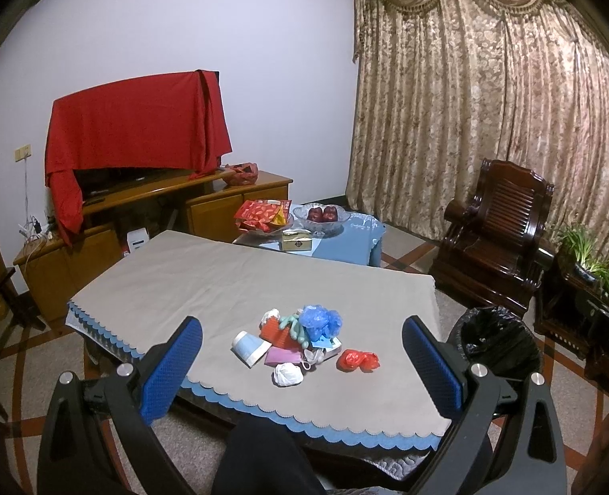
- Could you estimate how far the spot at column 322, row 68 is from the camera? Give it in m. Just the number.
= 2.053
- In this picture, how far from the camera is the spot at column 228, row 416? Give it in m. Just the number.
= 0.410
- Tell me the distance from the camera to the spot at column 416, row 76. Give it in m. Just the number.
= 1.859
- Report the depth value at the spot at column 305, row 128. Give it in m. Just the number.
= 2.267
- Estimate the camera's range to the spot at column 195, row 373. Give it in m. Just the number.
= 0.466
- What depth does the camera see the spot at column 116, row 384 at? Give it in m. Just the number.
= 0.056
